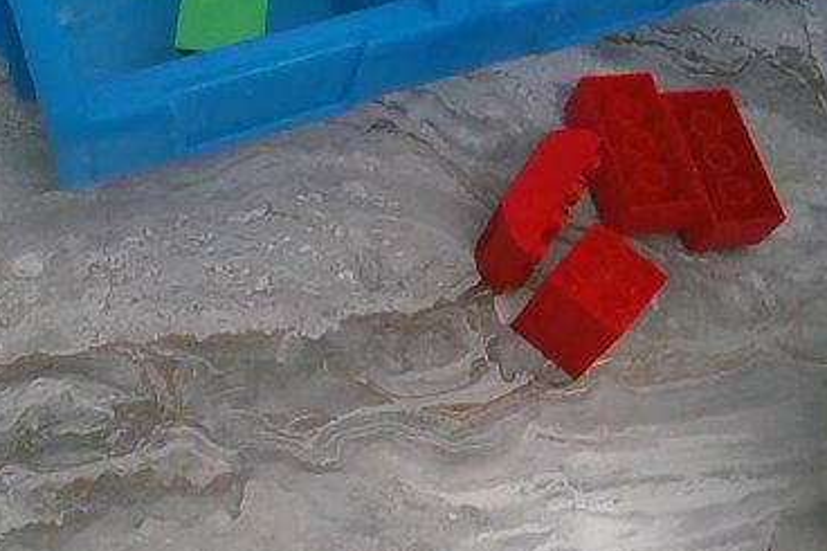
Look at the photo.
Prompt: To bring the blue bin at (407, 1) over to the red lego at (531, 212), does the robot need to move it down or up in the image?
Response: Down

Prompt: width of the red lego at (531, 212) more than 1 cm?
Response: Yes

